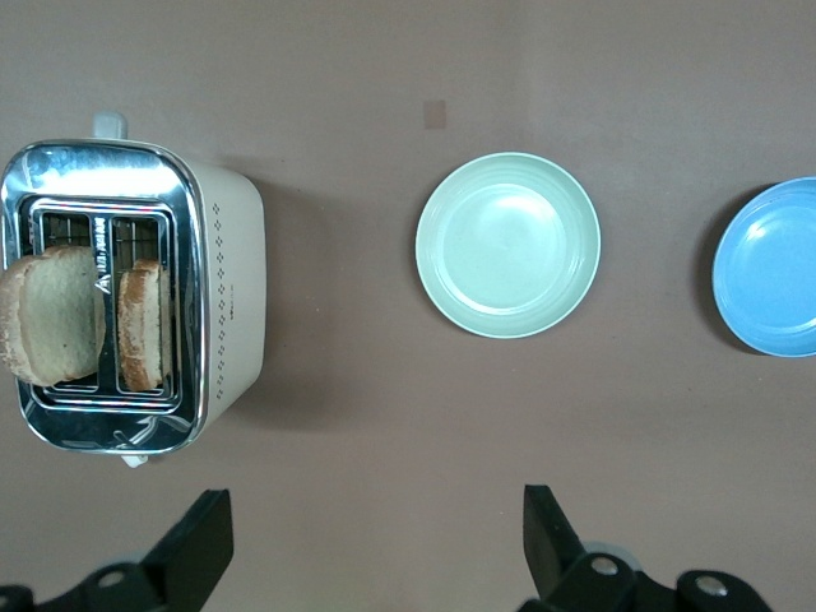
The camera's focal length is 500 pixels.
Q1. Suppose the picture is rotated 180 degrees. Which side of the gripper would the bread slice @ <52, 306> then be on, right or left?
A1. right

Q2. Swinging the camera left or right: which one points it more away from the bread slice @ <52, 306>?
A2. right

